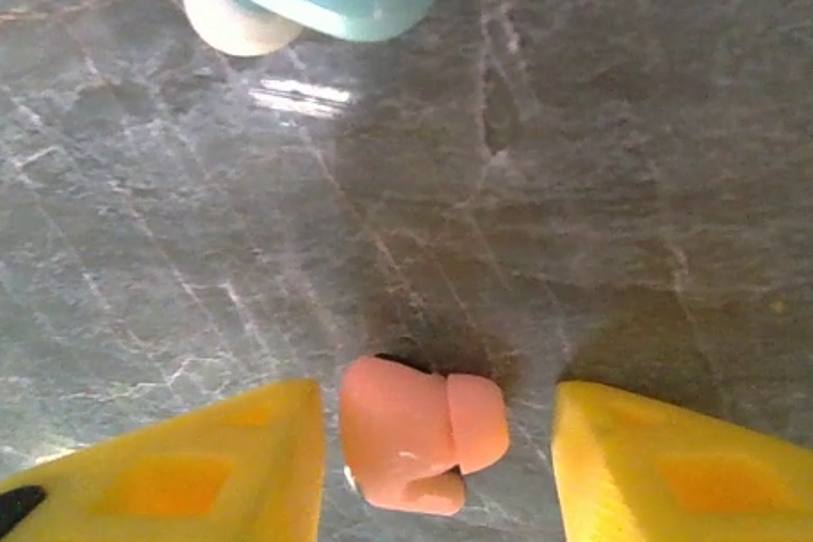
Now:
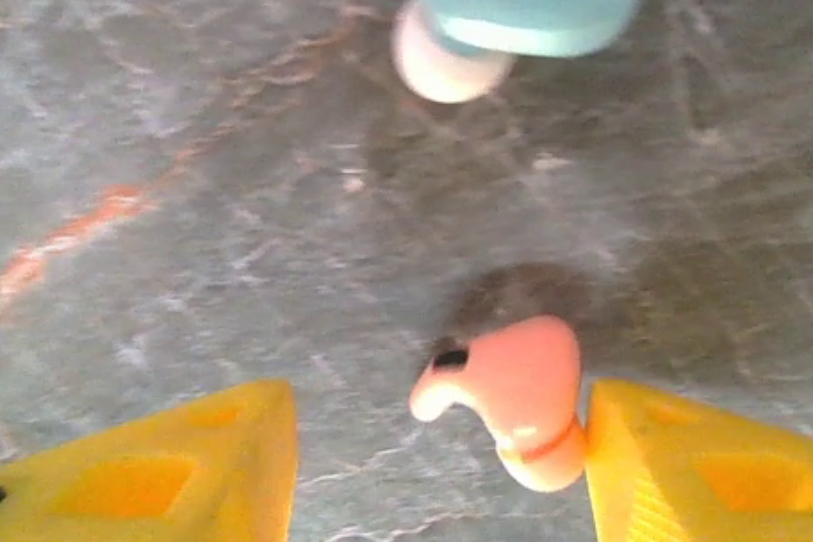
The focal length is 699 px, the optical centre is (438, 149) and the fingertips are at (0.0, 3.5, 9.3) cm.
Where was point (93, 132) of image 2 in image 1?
out of view
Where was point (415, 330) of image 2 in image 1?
[189, 274]
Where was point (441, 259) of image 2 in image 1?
[221, 210]
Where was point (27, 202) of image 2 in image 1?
out of view
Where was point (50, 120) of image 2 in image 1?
out of view
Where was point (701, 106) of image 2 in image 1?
[496, 124]
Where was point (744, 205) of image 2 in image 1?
[521, 234]
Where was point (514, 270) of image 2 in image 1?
[292, 239]
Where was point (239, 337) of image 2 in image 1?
[11, 237]
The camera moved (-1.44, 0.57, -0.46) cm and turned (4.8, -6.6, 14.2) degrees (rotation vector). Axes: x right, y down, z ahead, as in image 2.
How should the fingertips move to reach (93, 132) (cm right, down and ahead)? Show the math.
In image 1: out of view, so can't triangulate
Depth by eye ≈ 10.4 cm
Right of the camera = (x - centre x) * depth / focal length = (93 - 438) * 10.4 / 699 = -5.1 cm
Down from the camera = (y - centre y) * depth / focal length = (132 - 149) * 10.4 / 699 = -0.3 cm
From the fingertips = (right, down, depth) - fingertips = (-5.1, -0.3, 10.4) - (0.0, 3.5, 9.3) = (-5.1, -3.8, 1.1) cm
Would the fingertips close on that exact spot? no
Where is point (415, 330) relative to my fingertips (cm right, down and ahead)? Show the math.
In image 1: (189, 274)
Lens distortion: small
Without the rotation = (189, 274) rotated by (-4.8, 6.6, -14.2) degrees = (316, 378)
Parallax in x = 316 - 415 = -99 px
Pixels from centre = 316 - 438 = -122 px
Depth = (focal length * move right - pixels from centre * move ahead) / parallax = (699 * (-1.44) - (-122) * (-0.46)) / (-99) = (-1006.56 - 56.12) / (-99) = -1062.68 / (-99) = 10.7 cm
Right of the camera = (x - centre x) * depth / focal length = (415 - 438) * 10.7 / 699 = -0.4 cm
Down from the camera = (y - centre y) * depth / focal length = (330 - 149) * 10.7 / 699 = 2.8 cm
From the fingertips = (right, down, depth) - fingertips = (-0.4, 2.8, 10.7) - (0.0, 3.5, 9.3) = (-0.4, -0.7, 1.4) cm
Would the fingertips close on that exact spot? no
